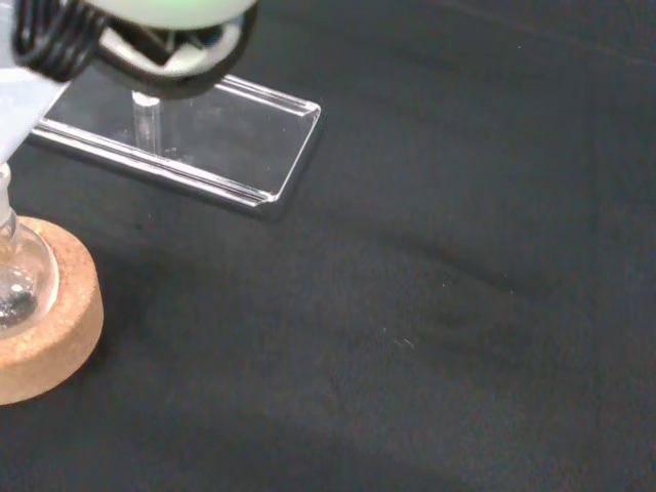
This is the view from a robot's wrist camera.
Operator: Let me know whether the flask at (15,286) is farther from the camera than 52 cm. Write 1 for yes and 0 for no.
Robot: 0
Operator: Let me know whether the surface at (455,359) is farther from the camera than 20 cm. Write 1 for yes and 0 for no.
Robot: 1
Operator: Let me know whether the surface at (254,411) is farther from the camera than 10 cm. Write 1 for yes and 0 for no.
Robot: 1
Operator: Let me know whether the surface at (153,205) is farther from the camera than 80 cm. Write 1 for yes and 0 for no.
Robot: 0
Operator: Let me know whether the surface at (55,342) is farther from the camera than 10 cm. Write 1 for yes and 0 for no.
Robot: 1
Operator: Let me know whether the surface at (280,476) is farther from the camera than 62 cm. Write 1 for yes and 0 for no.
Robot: 0
